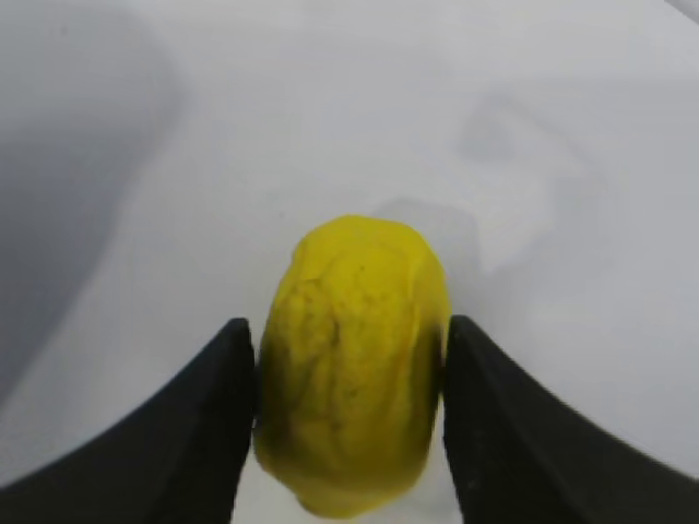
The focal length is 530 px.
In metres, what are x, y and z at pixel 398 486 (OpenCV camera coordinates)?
(0.009, 0.050, 0.111)

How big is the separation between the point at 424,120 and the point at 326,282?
10.6 centimetres

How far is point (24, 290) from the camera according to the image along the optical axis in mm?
164

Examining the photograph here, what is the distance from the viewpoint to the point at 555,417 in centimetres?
8.0

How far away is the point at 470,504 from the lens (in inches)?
4.06

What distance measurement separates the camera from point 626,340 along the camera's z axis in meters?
0.165

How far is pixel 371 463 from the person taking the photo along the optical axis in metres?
0.107

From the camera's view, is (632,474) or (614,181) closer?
(632,474)

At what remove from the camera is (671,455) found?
153mm

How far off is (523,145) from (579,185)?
2.3 cm

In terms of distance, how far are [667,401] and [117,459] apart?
0.152m

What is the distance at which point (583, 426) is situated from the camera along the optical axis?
0.078 metres

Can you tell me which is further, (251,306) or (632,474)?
(251,306)

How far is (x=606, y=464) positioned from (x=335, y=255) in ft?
0.207

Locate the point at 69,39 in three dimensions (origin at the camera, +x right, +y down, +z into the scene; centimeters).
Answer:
(-10.7, -7.7, 20.4)

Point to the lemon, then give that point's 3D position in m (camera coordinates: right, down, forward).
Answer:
(352, 361), at (0.000, 0.023, 0.104)

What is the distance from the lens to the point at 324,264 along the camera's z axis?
0.112 metres
